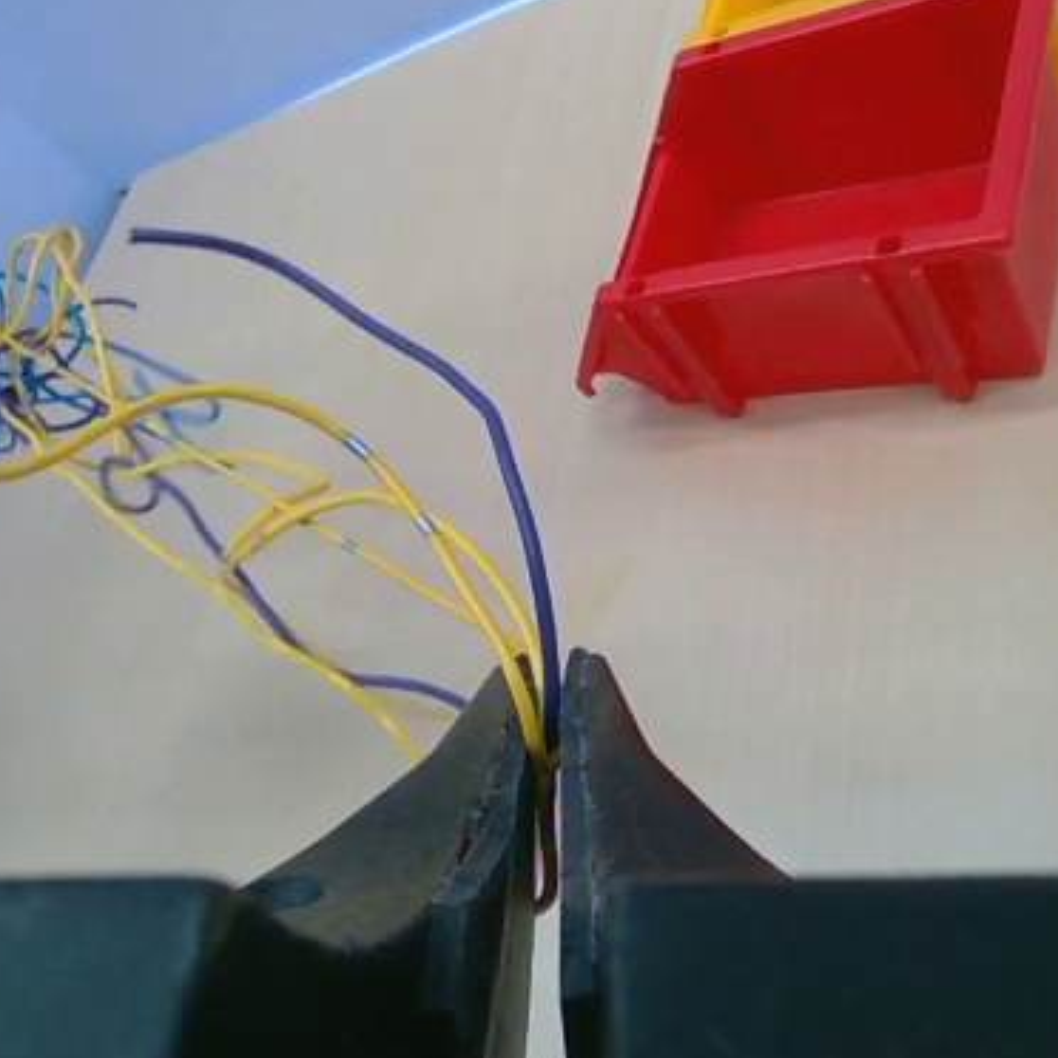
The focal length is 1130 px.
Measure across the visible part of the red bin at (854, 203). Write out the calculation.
Actual span ≈ 13.0 cm
Edges: (807, 18), (834, 387)
Span in pixels = √((834 − 807)² + (387 − 18)²) = 370 px
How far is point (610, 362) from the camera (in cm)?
42.8
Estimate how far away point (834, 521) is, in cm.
38.7
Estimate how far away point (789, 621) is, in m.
0.378
